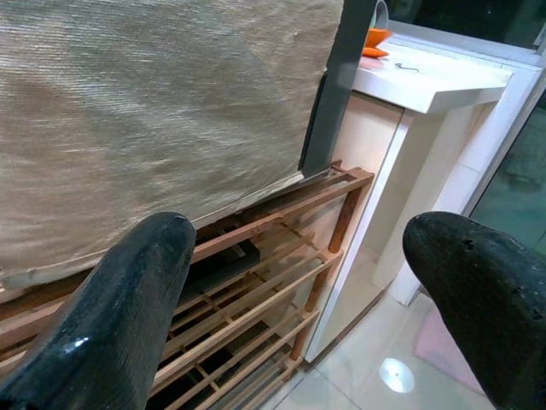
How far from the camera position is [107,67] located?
0.683 ft

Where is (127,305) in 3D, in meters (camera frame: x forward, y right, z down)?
(0.061, -0.026, 0.019)

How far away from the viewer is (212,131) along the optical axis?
0.954 feet

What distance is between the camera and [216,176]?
0.32m

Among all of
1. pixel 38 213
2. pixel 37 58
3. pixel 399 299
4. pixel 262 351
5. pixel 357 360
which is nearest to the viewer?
pixel 37 58

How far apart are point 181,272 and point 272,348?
66.8cm

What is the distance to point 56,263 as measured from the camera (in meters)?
0.24

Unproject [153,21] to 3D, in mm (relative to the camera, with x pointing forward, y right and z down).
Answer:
(215, -76, -114)

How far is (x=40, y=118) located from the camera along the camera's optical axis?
0.20 meters

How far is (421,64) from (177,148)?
75.9 cm

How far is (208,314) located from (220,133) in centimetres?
32.0

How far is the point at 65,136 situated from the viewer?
20.9 cm

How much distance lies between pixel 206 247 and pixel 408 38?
2.931 feet

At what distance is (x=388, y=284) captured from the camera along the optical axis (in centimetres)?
112.3

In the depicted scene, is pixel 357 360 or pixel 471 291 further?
pixel 357 360

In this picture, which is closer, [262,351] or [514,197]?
[262,351]

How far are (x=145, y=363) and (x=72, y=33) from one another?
193mm

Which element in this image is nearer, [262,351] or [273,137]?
[273,137]

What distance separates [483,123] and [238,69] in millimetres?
859

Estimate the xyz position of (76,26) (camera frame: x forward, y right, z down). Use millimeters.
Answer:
(189, -110, -98)

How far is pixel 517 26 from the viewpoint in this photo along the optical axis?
92.3 centimetres

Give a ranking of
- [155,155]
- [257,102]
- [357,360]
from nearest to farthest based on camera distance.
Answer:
[155,155]
[257,102]
[357,360]

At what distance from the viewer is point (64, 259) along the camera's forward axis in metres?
0.24
